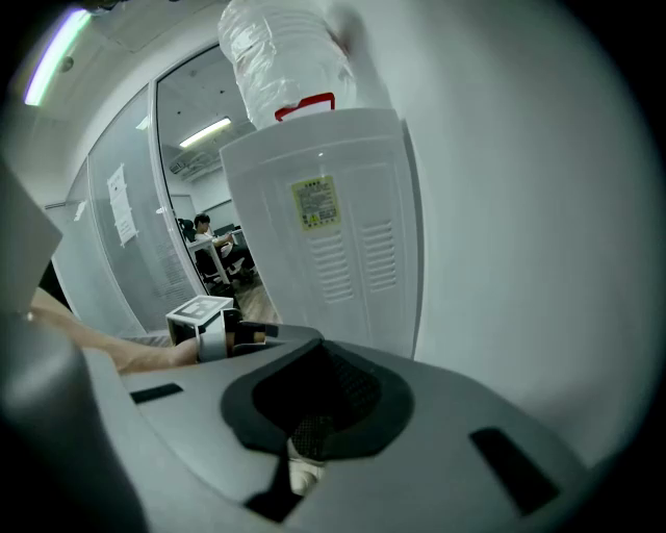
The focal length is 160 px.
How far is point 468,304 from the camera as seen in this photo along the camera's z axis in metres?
0.161

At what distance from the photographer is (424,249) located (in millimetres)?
240

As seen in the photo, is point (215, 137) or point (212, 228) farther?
point (212, 228)

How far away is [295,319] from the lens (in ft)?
0.896

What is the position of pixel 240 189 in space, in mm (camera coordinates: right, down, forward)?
(-117, -103, 188)

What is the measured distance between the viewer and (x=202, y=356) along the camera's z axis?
111mm

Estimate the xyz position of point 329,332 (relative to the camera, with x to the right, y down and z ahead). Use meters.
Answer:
(0.005, 0.130, 0.290)

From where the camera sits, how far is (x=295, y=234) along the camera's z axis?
21.7cm

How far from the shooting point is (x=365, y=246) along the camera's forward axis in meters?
0.232

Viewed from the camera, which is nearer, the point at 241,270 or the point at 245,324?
the point at 245,324

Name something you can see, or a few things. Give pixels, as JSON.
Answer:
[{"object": "seated person", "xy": [205, 236]}]

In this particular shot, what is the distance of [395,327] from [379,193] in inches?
10.35

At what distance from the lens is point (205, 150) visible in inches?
115.75

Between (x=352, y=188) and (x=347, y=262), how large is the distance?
107mm

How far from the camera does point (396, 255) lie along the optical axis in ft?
0.795

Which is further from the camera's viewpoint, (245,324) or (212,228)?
(212,228)

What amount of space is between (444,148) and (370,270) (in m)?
0.196

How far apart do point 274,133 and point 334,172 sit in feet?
0.313
